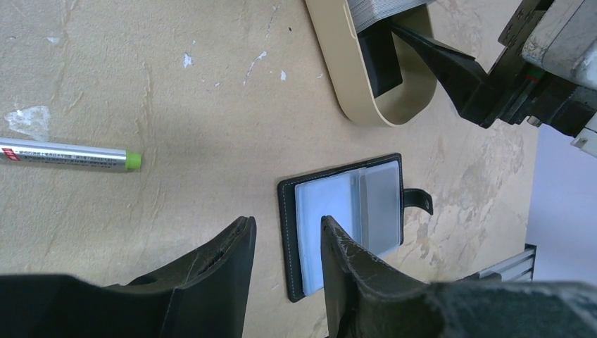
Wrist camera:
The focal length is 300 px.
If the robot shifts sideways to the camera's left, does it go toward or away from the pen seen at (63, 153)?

toward

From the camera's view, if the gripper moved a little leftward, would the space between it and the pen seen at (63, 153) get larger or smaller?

smaller

